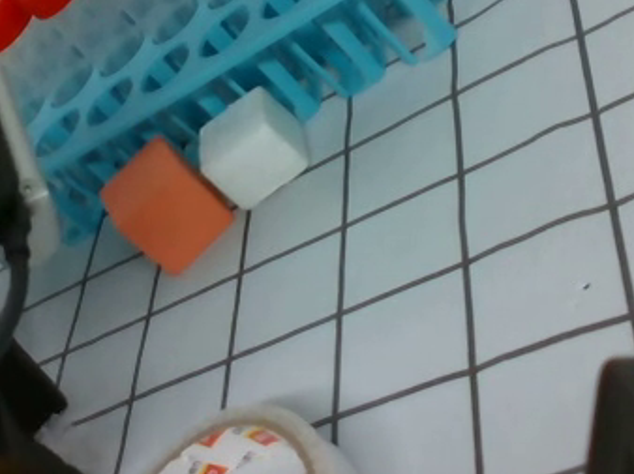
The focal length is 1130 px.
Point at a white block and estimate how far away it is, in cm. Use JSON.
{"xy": [252, 148], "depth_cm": 42.5}
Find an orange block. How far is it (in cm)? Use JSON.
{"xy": [164, 207], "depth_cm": 43.3}
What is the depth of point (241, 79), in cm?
44.7
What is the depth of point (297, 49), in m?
0.432
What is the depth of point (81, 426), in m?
0.422
